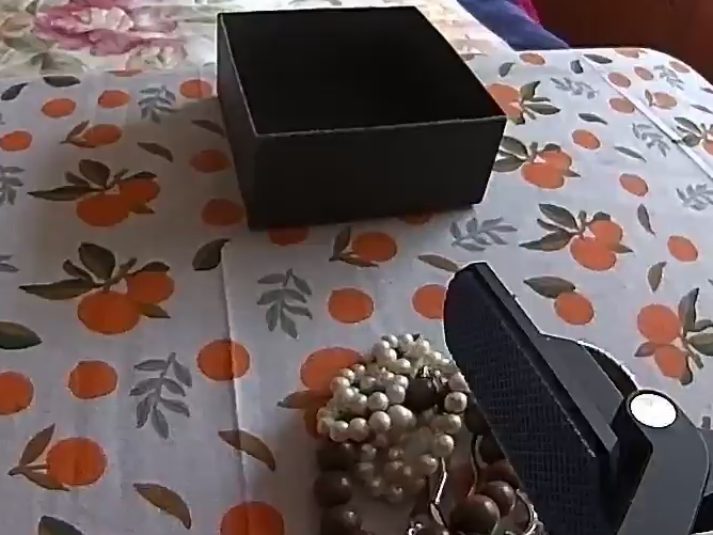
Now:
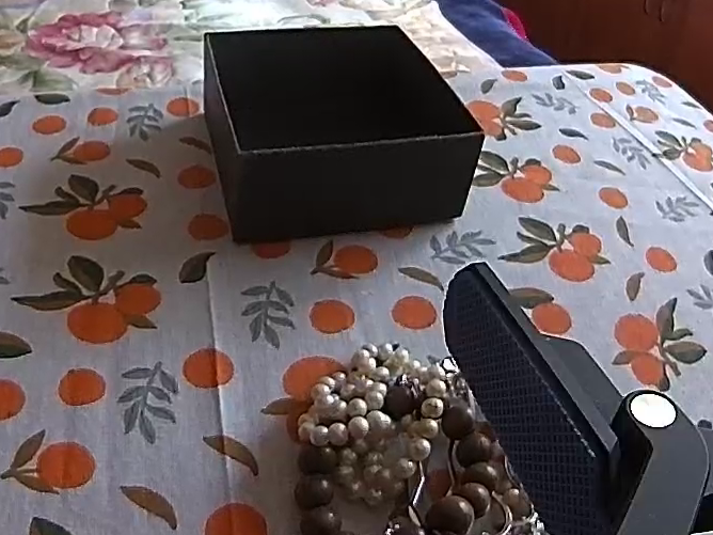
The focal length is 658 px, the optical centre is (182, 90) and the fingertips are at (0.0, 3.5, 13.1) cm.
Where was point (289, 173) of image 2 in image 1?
[305, 157]
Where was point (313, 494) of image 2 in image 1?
[332, 492]
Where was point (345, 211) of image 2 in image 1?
[362, 197]
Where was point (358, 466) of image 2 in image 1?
[378, 462]
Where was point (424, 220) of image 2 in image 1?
[443, 206]
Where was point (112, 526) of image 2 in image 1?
[124, 525]
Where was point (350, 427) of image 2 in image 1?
[370, 422]
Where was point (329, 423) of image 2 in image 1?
[349, 417]
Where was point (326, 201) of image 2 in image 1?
[342, 186]
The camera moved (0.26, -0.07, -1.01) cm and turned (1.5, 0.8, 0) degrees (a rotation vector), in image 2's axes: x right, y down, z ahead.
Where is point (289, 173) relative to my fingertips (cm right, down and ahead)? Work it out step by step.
Match in image 1: (305, 157)
Lens distortion: small
With the camera's turn undone = (305, 157) rotated by (-1.5, -0.8, 0) degrees = (296, 174)
Shift in x = 296 - 289 = 7 px, too small to triangulate
Estimated depth ~ 29.9 cm
Right of the camera = (x - centre x) * depth / focal length = (289 - 182) * 29.9 / 658 = 4.9 cm
Down from the camera = (y - centre y) * depth / focal length = (173 - 90) * 29.9 / 658 = 3.8 cm
Offset = (right, down, depth) - fingertips = (4.9, 3.8, 29.9) - (0.0, 3.5, 13.1) = (4.9, 0.3, 16.8) cm
Is that point where the fingertips would close? no
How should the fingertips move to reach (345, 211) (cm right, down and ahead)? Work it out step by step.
Match in image 1: (362, 197)
Lens distortion: small
With the camera's turn undone = (362, 197) rotated by (-1.5, -0.8, 0) degrees = (353, 214)
Shift in x = 353 - 345 = 8 px, too small to triangulate
Estimated depth ~ 31.5 cm
Right of the camera ~ 8.1 cm
Down from the camera ~ 6.0 cm
Offset = (right, down, depth) - fingertips = (8.1, 6.0, 31.5) - (0.0, 3.5, 13.1) = (8.1, 2.5, 18.4) cm
Is that point where the fingertips would close? no
